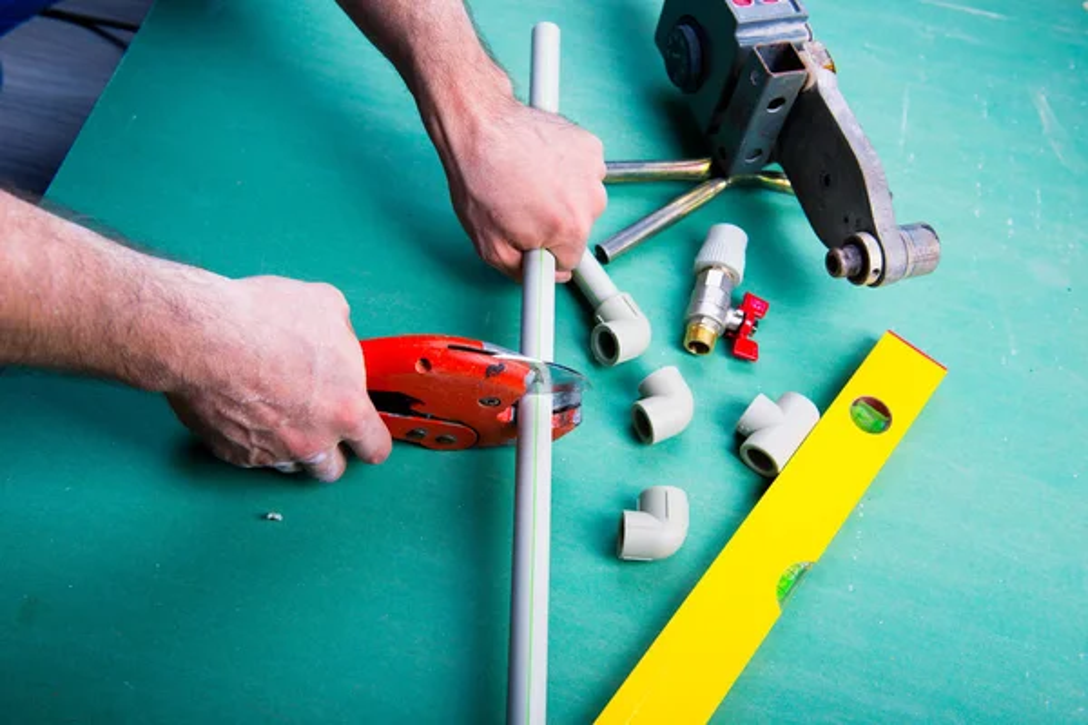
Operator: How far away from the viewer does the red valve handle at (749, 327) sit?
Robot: 0.918m
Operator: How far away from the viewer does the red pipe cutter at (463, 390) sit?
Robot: 0.801m
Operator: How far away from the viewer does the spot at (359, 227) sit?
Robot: 0.940m
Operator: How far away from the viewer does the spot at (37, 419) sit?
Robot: 0.836m
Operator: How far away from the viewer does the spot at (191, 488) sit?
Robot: 0.825m
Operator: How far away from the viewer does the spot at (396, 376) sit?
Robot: 0.796m
